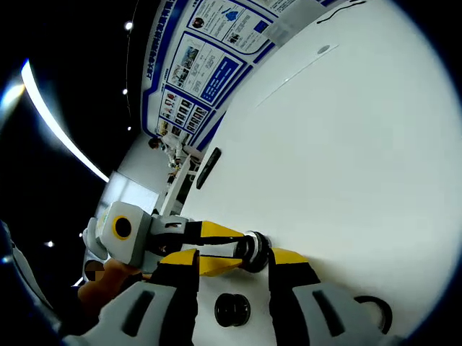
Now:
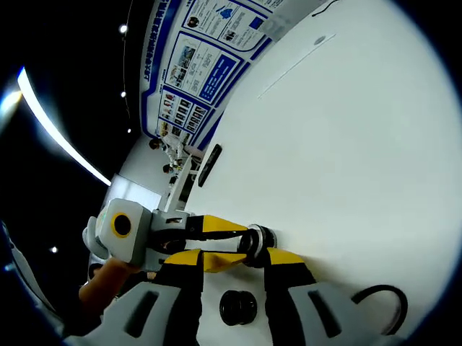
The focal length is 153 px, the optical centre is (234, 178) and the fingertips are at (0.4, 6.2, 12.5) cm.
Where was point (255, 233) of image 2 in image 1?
[251, 240]
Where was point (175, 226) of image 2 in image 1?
[173, 231]
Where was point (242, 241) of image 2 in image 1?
[238, 247]
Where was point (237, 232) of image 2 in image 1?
[234, 238]
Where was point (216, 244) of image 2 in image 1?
[213, 248]
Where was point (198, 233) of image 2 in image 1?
[196, 237]
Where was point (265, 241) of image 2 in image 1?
[261, 247]
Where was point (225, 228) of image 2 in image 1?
[222, 233]
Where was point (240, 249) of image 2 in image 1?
[236, 254]
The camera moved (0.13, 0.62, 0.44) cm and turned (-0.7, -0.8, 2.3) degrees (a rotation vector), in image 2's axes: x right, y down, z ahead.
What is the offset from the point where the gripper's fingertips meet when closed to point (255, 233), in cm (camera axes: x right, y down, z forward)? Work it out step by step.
In image 1: (251, 240)
Lens distortion: small
Without the rotation = (251, 240) rotated by (0.7, 0.8, -2.3) degrees = (256, 237)
Parallax in y = 237 − 233 = 4 px, too small to triangulate
Depth ≈ 13.5 cm
Right of the camera ≈ 2.0 cm
Down from the camera ≈ 5.2 cm
From the fingertips = (right, down, depth) − fingertips = (2.0, 5.2, 13.5) − (0.4, 6.2, 12.5) = (1.6, -1.0, 1.0) cm
Is that point where the fingertips would close? maybe
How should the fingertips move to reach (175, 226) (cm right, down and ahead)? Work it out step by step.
In image 1: (173, 231)
Lens distortion: small
Without the rotation = (173, 231) rotated by (0.7, 0.8, -2.3) degrees = (178, 231)
Parallax in y = 231 − 226 = 5 px, too small to triangulate
Depth ≈ 16.2 cm
Right of the camera ≈ -6.8 cm
Down from the camera ≈ 5.6 cm
From the fingertips = (right, down, depth) − fingertips = (-6.8, 5.6, 16.2) − (0.4, 6.2, 12.5) = (-7.2, -0.6, 3.7) cm
Is that point where the fingertips would close? no
